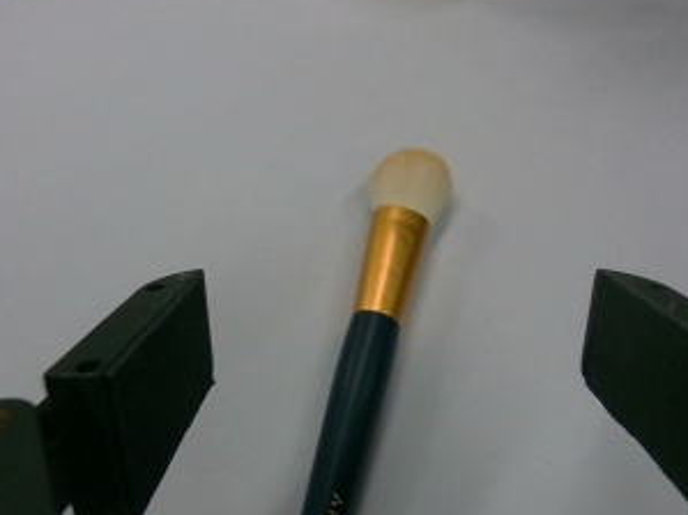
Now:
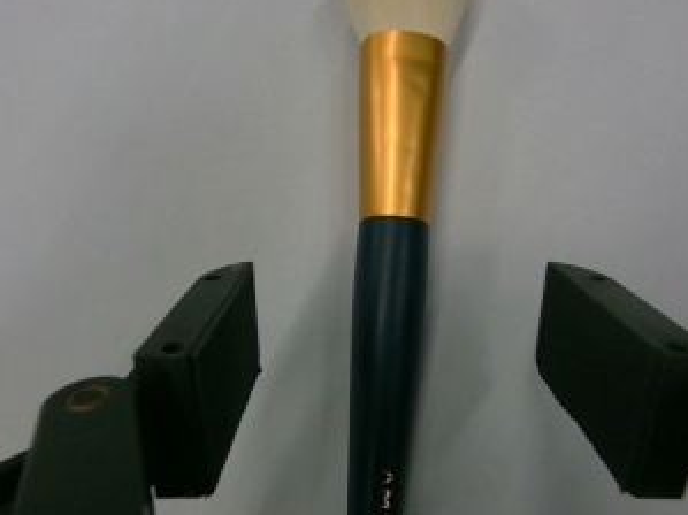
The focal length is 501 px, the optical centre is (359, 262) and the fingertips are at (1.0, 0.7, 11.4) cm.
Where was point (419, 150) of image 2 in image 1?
[402, 276]
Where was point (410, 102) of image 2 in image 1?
[400, 246]
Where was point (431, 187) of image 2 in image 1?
[406, 304]
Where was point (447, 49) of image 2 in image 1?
[430, 225]
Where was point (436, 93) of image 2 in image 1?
[418, 246]
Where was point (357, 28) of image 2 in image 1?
[373, 204]
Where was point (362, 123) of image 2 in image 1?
[365, 256]
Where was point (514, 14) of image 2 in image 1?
[479, 219]
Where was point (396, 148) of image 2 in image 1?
[387, 270]
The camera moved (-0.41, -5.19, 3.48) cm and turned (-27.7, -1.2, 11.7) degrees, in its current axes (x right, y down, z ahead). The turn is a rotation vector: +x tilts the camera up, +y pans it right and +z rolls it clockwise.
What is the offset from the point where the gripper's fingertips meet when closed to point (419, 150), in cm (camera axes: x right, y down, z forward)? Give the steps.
Same point in image 1: (402, 276)
Lens distortion: small
Corrected for the turn = (402, 276) rotated by (27.7, 1.2, -11.7) degrees = (393, 6)
Disparity in y = 6 - 150 = -144 px
Pixels from centre = 6 - 262 = -256 px
Depth = (focal length * move down - pixels from centre * move ahead) / disparity = (501 * (-5.19) - (-256) * 3.48) / (-144) = (-2600.19 - (-890.88)) / (-144) = -1709.31 / (-144) = 11.9 cm
Right of the camera = (x - centre x) * depth / focal length = (419 - 359) * 11.9 / 501 = 1.4 cm
Down from the camera = (y - centre y) * depth / focal length = (150 - 262) * 11.9 / 501 = -2.7 cm
Offset = (right, down, depth) - fingertips = (1.4, -2.7, 11.9) - (1.0, 0.7, 11.4) = (0.4, -3.4, 0.5) cm
Between the fingers? no
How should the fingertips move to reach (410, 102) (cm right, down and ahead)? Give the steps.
Same point in image 1: (400, 246)
Lens distortion: small
Corrected for the turn = (400, 246) rotated by (27.7, 1.2, -11.7) degrees = (385, -31)
Disparity in y = -31 - 102 = -133 px
Pixels from centre = -31 - 262 = -293 px
Depth = (focal length * move down - pixels from centre * move ahead) / disparity = (501 * (-5.19) - (-293) * 3.48) / (-133) = (-2600.19 - (-1019.64)) / (-133) = -1580.55 / (-133) = 11.9 cm
Right of the camera = (x - centre x) * depth / focal length = (410 - 359) * 11.9 / 501 = 1.2 cm
Down from the camera = (y - centre y) * depth / focal length = (102 - 262) * 11.9 / 501 = -3.8 cm
Offset = (right, down, depth) - fingertips = (1.2, -3.8, 11.9) - (1.0, 0.7, 11.4) = (0.2, -4.5, 0.5) cm
Between the fingers? no
